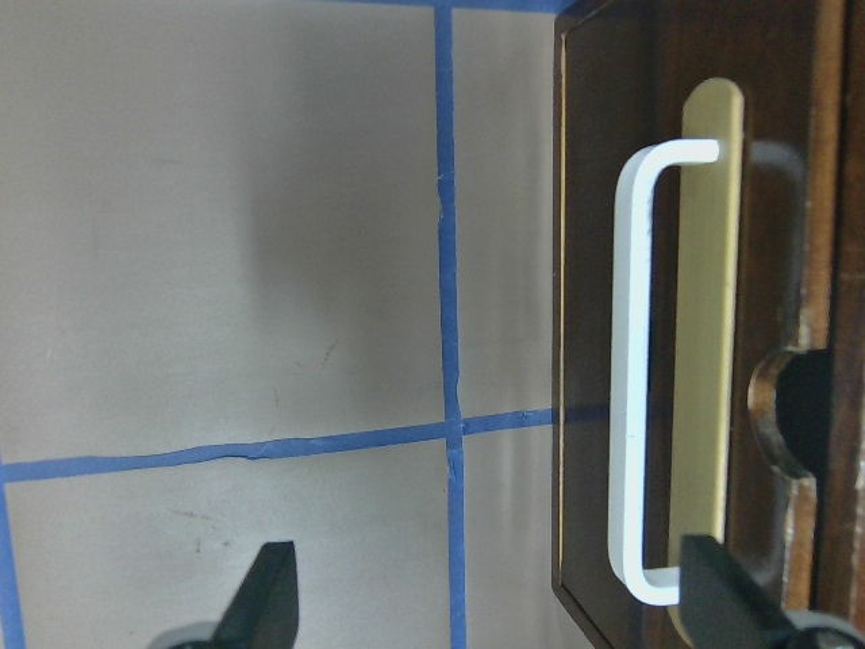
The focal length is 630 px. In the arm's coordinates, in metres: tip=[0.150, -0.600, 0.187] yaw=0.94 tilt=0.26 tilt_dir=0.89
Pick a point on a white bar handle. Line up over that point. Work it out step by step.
White bar handle: pixel (653, 587)
Going straight down, the gripper lands at: (368, 386)
Error right in the picture ≈ 0.082 m
Error up in the picture ≈ -0.049 m
Picture right, in the arm's axes = (cos(yaw), sin(yaw)) = (cos(0.94), sin(0.94)) = (0.590, 0.808)
Picture up, in the arm's axes = (-sin(yaw), cos(yaw)) = (-0.808, 0.590)
Move = error right × picture right + error up × picture up = 0.082 × (0.590, 0.808) + (-0.049) × (-0.808, 0.590) = (0.088, 0.037) m
Target = tip + move = (0.150, -0.600) + (0.088, 0.037) = (0.238, -0.563) m
Distance to move = √(0.088² + 0.037²) = 0.095 m
Already lined up (within 0.02 m)? 0.095 ≥ 0.02, so no
